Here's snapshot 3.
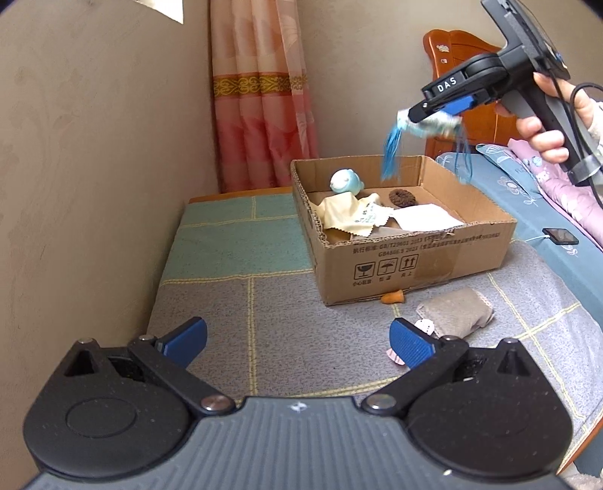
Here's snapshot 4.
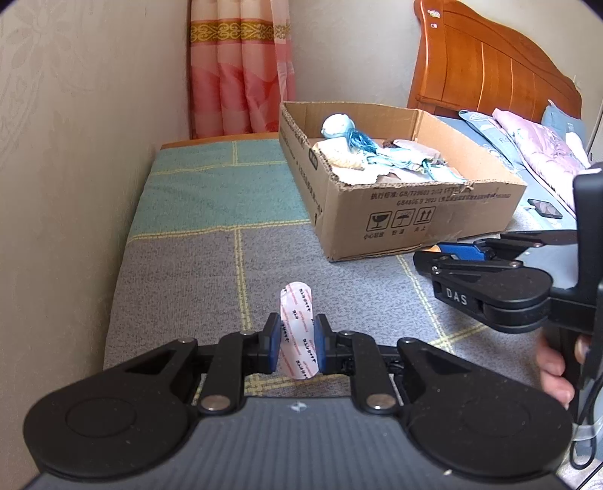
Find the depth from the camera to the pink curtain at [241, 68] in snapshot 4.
About 65.6 centimeters from the camera.
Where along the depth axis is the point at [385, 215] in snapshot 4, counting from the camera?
Estimated at 21.6 centimeters.
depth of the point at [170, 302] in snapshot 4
Estimated at 20.1 centimeters.
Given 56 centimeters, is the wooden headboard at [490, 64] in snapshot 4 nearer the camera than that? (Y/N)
N
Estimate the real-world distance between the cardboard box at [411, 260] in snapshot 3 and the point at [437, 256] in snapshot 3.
Best guess: 3.3 centimeters.
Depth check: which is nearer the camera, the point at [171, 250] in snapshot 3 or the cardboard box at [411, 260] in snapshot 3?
That's the cardboard box at [411, 260] in snapshot 3.
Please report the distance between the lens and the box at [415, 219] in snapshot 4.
Roughly 23.0 centimeters.
